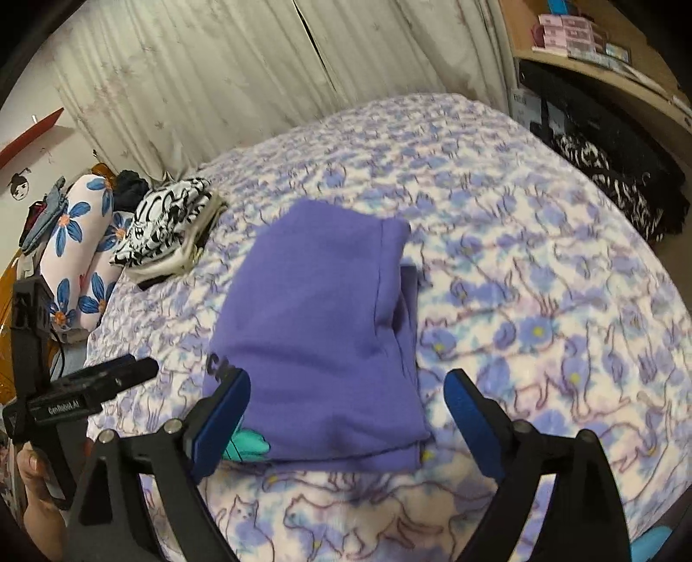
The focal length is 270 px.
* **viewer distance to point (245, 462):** 25 cm.
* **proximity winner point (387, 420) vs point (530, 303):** Point (387, 420).
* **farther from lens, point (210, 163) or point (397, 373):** Point (210, 163).
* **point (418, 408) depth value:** 20 cm.
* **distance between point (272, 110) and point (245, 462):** 144 cm.
